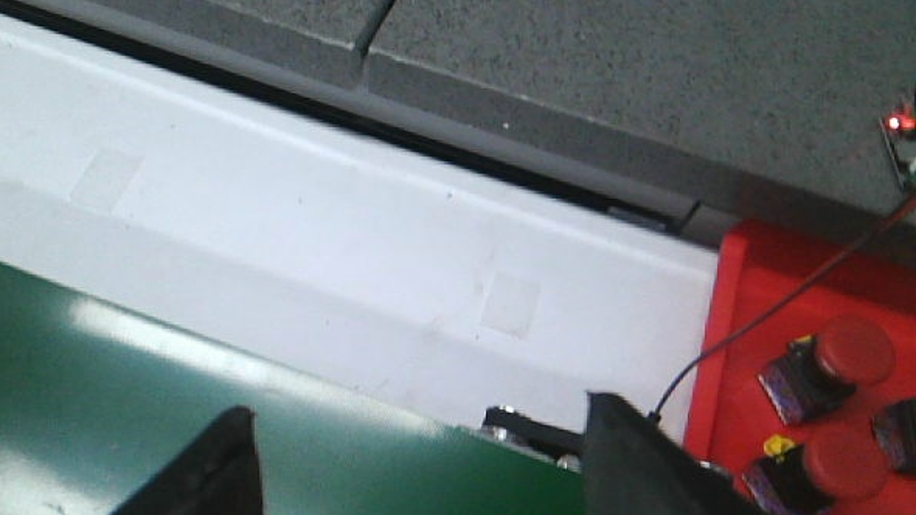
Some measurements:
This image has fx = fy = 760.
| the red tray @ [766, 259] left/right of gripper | Right |
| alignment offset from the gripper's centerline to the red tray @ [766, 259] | Right: 215 mm; down: 104 mm |
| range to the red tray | 482 mm |
